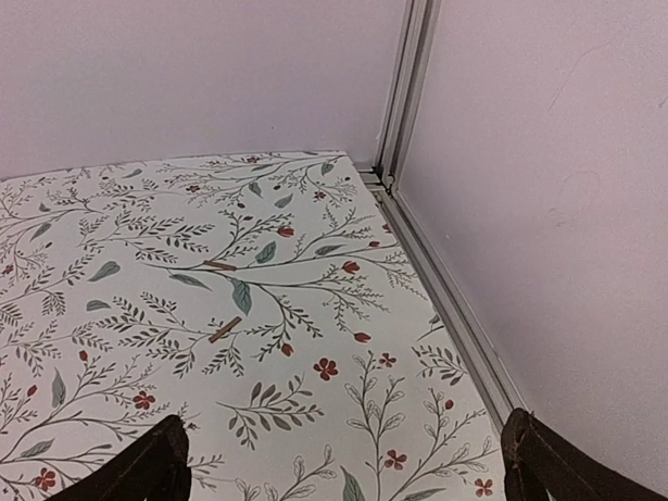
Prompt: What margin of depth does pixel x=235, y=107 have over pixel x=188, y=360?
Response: Pixel x=235, y=107 sits 17.7 cm further back.

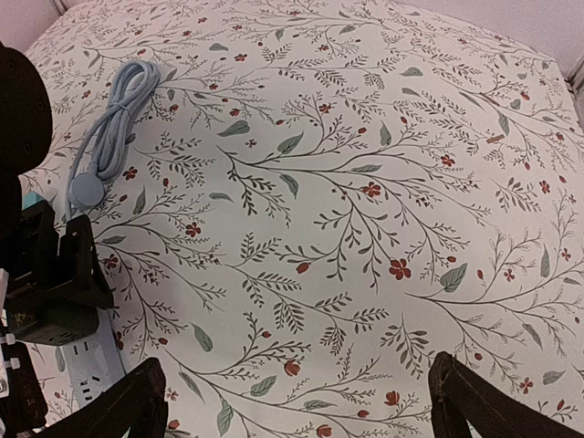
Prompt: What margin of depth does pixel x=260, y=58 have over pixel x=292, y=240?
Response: Pixel x=260, y=58 sits 10.0 cm further back.

